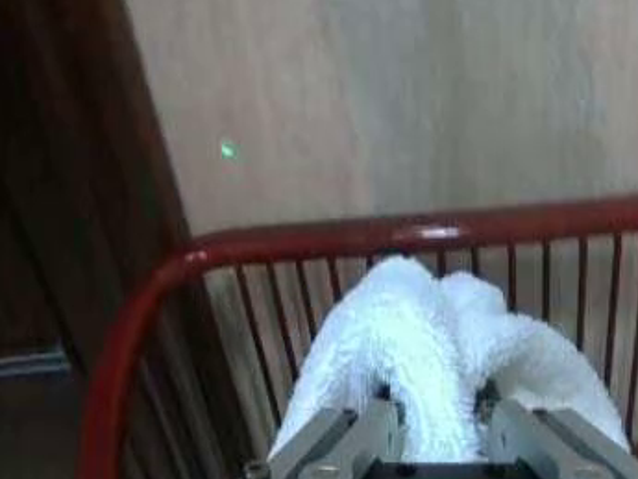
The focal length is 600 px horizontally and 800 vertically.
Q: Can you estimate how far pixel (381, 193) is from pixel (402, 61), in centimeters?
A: 6 cm
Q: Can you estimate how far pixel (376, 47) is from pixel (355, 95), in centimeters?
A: 2 cm
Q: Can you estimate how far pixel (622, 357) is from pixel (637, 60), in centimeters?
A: 14 cm
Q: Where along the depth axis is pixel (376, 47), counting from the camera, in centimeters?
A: 27 cm
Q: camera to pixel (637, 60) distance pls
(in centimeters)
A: 25 cm
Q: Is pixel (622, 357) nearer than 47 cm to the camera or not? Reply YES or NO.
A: YES
